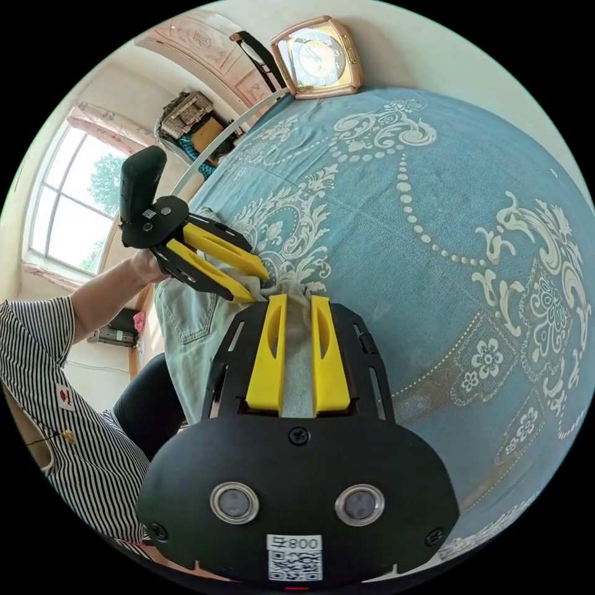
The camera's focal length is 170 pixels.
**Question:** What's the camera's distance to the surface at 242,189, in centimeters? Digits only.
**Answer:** 33.3

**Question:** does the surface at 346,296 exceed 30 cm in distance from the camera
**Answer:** no

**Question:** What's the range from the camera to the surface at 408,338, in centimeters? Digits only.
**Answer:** 12.7

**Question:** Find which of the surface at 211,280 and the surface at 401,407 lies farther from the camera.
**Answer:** surface at 211,280

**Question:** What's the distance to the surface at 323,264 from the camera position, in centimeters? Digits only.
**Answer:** 18.6

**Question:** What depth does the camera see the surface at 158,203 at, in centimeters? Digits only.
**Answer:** 15.2

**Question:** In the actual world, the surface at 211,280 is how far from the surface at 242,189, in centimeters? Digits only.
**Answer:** 30.4

